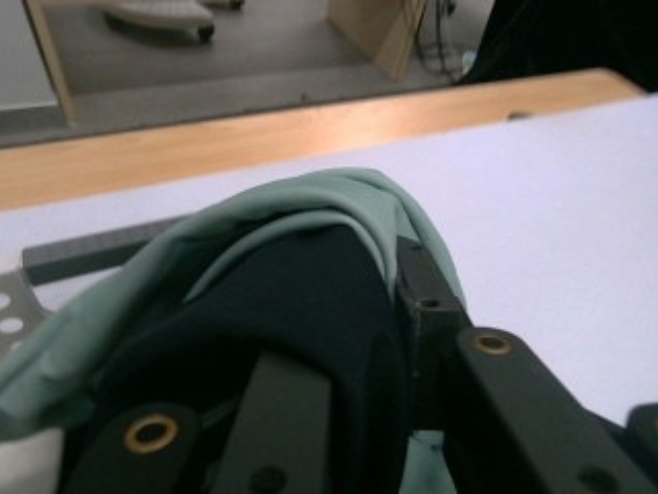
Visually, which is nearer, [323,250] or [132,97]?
[323,250]

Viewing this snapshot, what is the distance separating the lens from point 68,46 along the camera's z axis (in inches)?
61.06

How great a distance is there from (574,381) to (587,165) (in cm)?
25.7

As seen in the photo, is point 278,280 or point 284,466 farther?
point 278,280

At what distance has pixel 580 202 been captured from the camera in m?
0.404

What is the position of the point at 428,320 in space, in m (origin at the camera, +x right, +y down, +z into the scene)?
(0.018, 0.013, 0.081)

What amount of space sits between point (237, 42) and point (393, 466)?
1929mm

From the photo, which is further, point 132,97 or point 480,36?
point 480,36

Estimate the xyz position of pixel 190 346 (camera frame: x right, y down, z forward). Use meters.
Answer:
(-0.023, 0.017, 0.074)

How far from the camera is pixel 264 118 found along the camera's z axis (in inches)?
17.49

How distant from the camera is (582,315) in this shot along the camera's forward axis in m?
0.316

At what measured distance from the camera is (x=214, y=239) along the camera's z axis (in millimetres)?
94

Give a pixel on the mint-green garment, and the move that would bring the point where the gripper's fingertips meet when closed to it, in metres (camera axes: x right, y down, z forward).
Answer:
(299, 202), offset (-0.015, -0.017, -0.017)

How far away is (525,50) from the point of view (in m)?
1.406

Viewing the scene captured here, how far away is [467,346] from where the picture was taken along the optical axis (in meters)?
0.073

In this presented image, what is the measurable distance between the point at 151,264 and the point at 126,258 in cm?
11.3

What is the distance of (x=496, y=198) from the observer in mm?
387

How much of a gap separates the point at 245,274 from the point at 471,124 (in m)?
0.474
